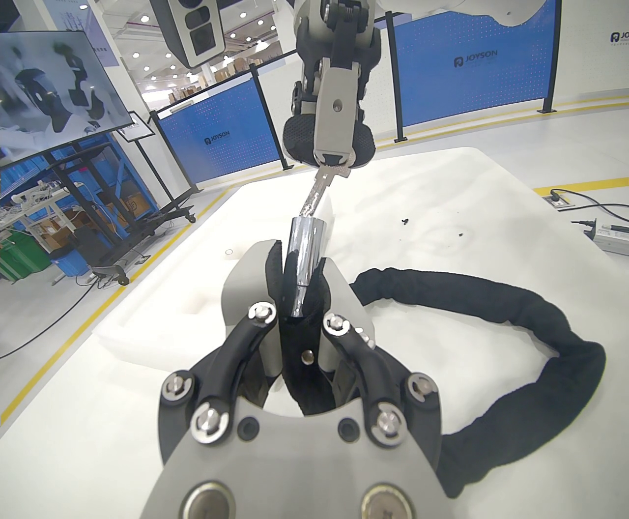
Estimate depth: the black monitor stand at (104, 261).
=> ~190.9 cm.
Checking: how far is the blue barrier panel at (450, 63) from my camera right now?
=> ~215.3 cm.
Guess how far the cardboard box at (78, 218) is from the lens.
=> ~205.3 cm.
